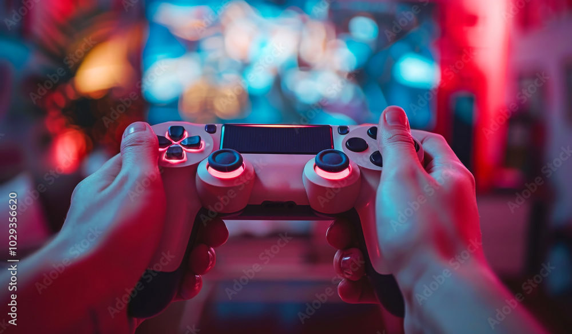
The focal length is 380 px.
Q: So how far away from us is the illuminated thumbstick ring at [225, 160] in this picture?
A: Around 8.2 inches
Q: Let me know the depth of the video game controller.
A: Around 8.4 inches
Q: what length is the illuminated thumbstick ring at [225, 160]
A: Around 0.7 inches
